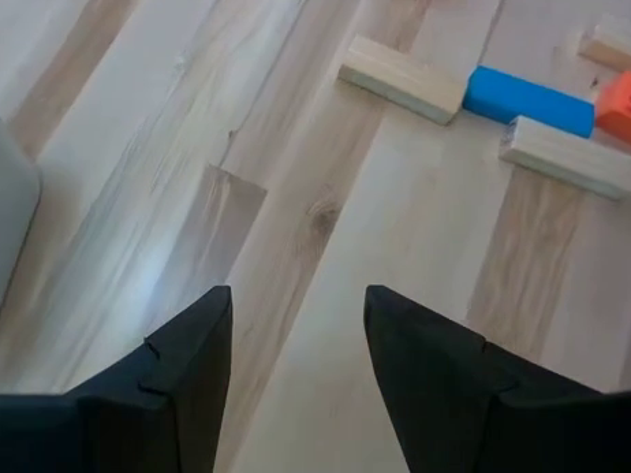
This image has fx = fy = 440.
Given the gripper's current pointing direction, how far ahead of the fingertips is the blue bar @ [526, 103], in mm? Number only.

181

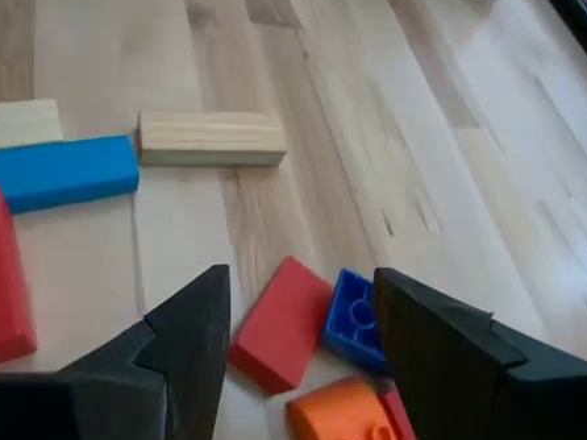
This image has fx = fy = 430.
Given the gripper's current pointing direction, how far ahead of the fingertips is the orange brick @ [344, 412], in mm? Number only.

33

